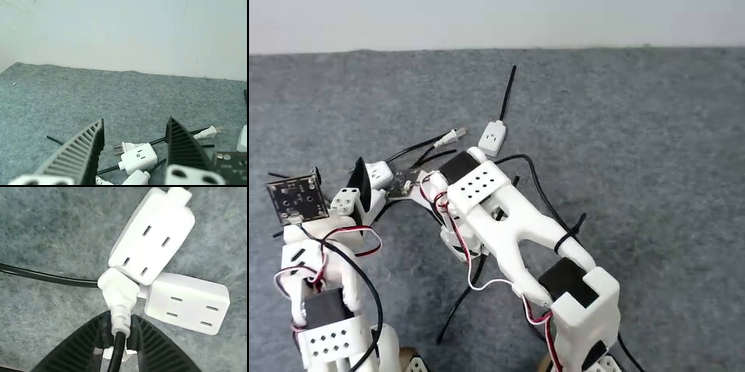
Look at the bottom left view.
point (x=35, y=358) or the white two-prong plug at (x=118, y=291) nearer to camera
white two-prong plug at (x=118, y=291)
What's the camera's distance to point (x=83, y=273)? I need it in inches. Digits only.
6.4
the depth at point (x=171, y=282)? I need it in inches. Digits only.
5.5
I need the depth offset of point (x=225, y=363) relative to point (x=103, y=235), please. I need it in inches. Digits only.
1.7
